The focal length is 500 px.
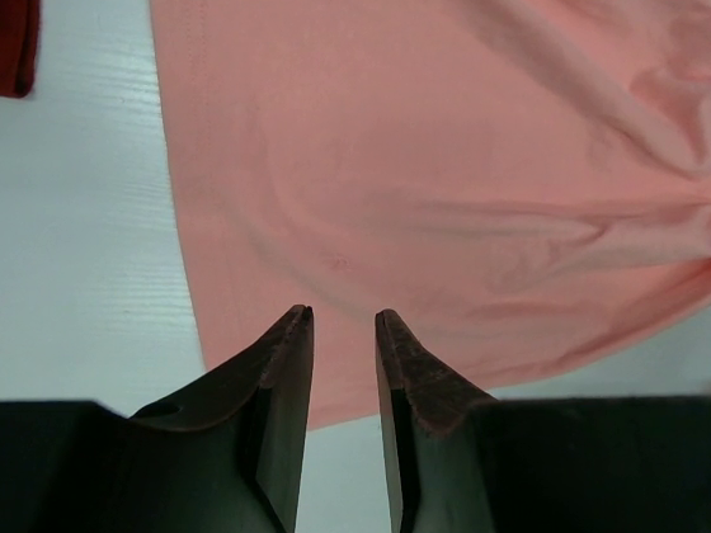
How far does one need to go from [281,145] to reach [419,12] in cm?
9.3

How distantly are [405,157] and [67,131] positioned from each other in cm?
16.6

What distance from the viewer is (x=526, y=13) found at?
9.40 inches

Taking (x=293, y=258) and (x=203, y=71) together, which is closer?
(x=203, y=71)

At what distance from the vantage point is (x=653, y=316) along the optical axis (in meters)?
0.285

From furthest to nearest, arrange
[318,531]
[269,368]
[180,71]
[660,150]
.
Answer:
[318,531] → [660,150] → [180,71] → [269,368]

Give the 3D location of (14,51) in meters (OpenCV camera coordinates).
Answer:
(-0.155, -0.098, 0.225)

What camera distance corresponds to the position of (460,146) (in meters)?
0.254

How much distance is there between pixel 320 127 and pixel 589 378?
0.214m

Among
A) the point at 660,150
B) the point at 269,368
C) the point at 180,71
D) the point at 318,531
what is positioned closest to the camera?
the point at 269,368

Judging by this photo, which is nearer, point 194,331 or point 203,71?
point 203,71

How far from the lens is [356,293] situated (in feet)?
0.891

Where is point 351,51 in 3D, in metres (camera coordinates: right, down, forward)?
(-0.002, -0.104, 0.239)

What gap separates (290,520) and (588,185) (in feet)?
0.755

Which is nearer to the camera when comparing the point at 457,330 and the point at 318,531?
the point at 457,330

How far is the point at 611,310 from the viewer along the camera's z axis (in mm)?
283

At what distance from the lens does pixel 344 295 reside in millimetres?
271

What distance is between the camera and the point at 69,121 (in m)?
0.239

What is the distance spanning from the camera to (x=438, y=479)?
0.052 meters

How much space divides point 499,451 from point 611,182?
0.885 feet

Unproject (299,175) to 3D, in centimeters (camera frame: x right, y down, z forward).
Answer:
(-2.9, -4.6, 25.3)

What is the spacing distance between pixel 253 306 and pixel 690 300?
0.822ft

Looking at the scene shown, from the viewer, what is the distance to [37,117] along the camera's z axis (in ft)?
0.780
